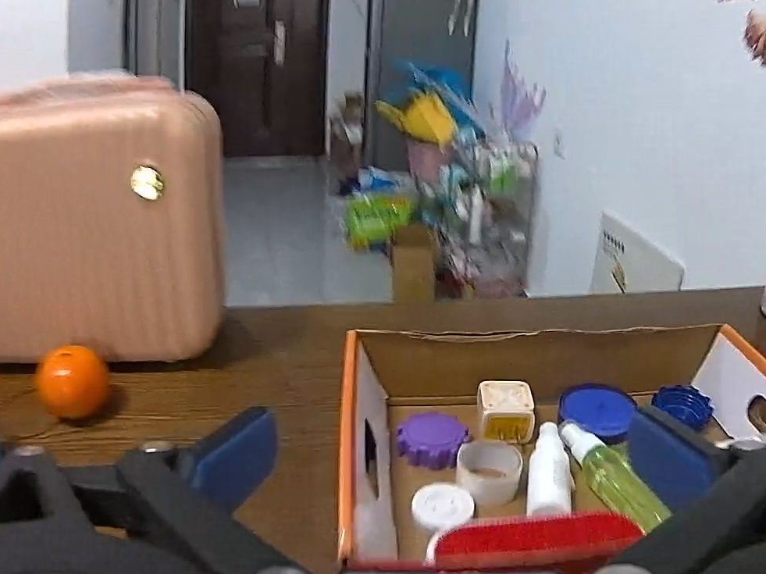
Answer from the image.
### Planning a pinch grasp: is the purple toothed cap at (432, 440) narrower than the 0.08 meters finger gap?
Yep.

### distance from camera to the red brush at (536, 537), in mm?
About 282 millimeters.

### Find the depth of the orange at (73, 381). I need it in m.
About 0.382 meters.

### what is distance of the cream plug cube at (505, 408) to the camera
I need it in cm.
About 42.0 centimeters.

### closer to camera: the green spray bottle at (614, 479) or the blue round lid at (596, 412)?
The green spray bottle.

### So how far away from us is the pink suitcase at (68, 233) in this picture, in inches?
About 16.0 inches.

